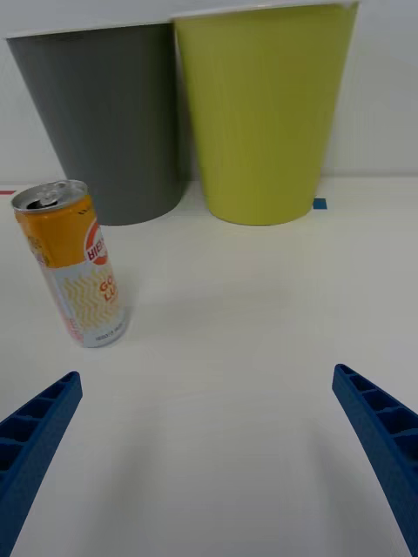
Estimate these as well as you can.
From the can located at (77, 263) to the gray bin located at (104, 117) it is 22.7 cm.
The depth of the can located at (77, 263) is 24.5 cm.
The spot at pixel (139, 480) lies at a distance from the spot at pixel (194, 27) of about 39.2 cm.
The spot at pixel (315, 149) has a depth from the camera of 40.4 cm.
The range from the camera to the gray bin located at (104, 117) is 38.8 cm.
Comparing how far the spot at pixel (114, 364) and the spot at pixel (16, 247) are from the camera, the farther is the spot at pixel (16, 247).
